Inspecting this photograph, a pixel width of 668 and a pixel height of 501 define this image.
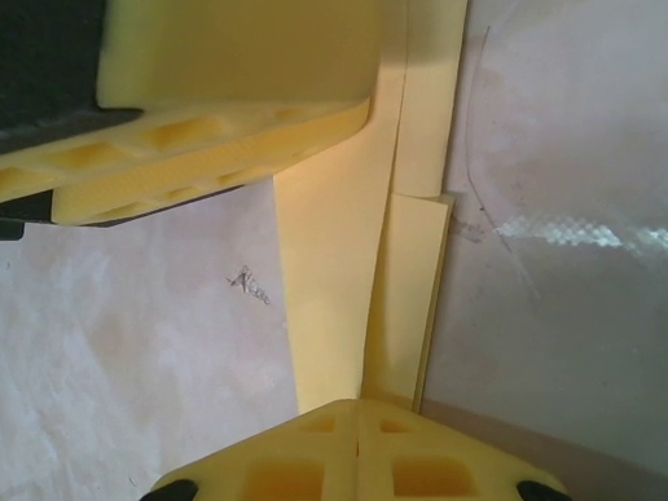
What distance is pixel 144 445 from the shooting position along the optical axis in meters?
0.16

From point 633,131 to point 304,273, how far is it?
0.219 feet

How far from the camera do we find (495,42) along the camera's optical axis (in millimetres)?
81

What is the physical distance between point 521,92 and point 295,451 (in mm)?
64

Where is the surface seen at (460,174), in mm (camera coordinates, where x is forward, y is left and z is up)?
(85, -21, 13)

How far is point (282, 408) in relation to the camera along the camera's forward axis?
0.380 feet

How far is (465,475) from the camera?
68 mm

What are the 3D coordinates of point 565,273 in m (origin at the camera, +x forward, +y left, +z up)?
(0.074, -0.034, -0.003)

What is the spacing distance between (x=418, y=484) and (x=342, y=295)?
0.130 ft

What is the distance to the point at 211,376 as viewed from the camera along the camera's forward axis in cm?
13.4

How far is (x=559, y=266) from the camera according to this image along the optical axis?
75mm

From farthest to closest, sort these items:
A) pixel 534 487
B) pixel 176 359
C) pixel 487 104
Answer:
1. pixel 176 359
2. pixel 487 104
3. pixel 534 487

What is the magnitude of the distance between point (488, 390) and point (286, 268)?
0.166 ft

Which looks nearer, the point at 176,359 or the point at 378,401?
the point at 378,401

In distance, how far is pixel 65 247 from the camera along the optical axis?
0.20m

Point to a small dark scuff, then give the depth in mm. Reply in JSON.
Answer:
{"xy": [251, 286], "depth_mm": 123}

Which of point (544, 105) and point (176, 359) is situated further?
point (176, 359)

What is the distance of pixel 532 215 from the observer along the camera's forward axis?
7.7 centimetres
